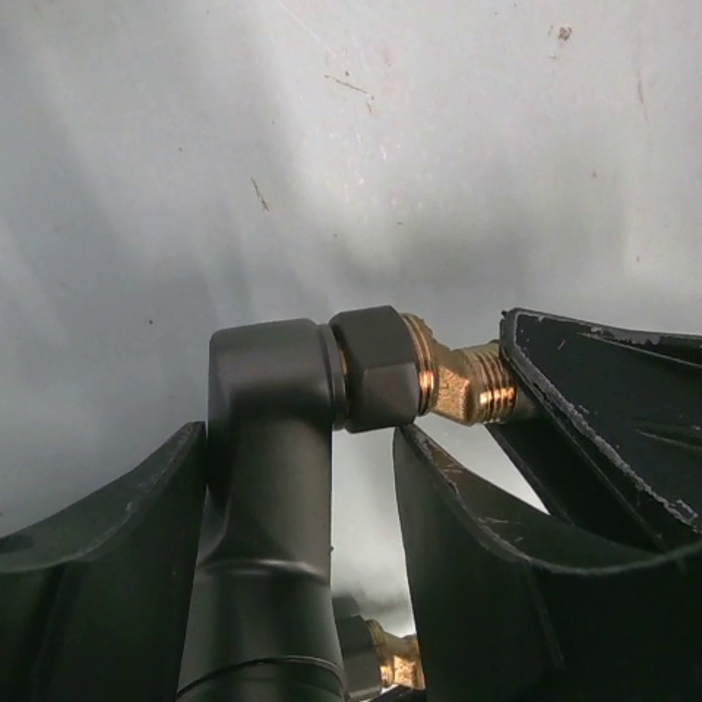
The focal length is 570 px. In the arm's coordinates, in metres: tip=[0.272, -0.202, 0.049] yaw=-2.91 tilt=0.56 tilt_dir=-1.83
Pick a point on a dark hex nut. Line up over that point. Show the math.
Dark hex nut: at (373, 337)
Spot straight below the gripper: (302, 423)
Gap right in the picture: about 0.014 m
Gap up in the picture: about 0.028 m
Picture right, in the arm's axes = (cos(yaw), sin(yaw)) = (cos(-2.91), sin(-2.91)) = (-0.973, -0.230)
Picture up, in the arm's axes = (-sin(yaw), cos(yaw)) = (0.230, -0.973)
Move = gap right * picture right + gap up * picture up = 0.014 * (-0.973, -0.230) + 0.028 * (0.230, -0.973) = (-0.007, -0.030) m
Goal = tip + move = (0.272, -0.202) + (-0.007, -0.030) = (0.265, -0.232) m
Distance to move = sqrt((-0.007)^2 + (-0.030)^2) = 0.031 m
Lined up to begin with (within 0.02 m)? 0.031 >= 0.02, so no
